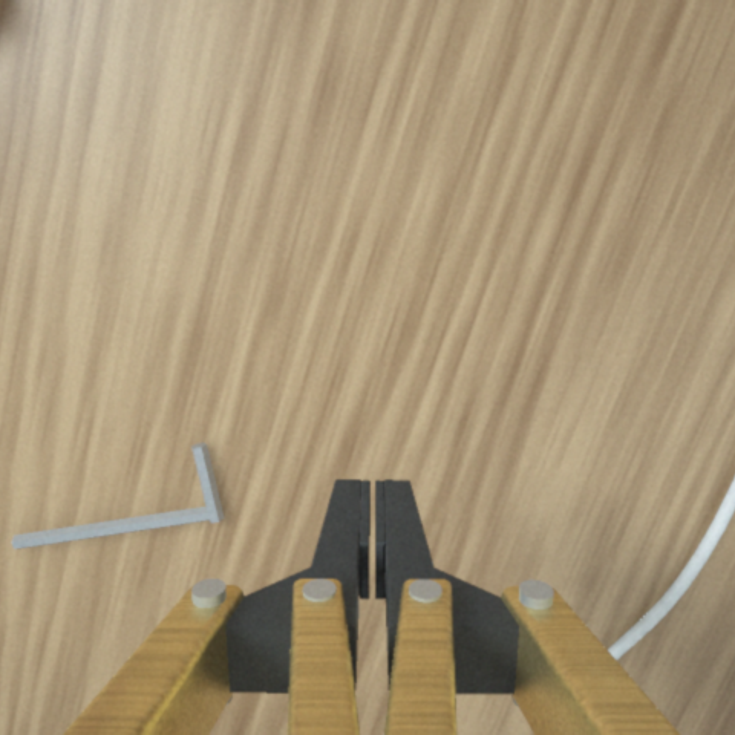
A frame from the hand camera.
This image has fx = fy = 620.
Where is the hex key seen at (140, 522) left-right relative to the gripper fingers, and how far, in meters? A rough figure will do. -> 0.08 m left, roughly.
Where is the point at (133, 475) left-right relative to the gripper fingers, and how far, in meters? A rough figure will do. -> 0.08 m left, roughly.
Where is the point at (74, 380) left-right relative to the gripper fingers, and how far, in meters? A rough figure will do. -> 0.10 m left, roughly.
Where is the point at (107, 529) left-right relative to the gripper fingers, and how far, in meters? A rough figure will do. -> 0.09 m left, roughly.
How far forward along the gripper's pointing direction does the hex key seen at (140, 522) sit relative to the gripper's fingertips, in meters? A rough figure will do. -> The hex key seen at (140, 522): 0.07 m.
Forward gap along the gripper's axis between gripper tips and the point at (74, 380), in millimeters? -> That'd be 74 mm.
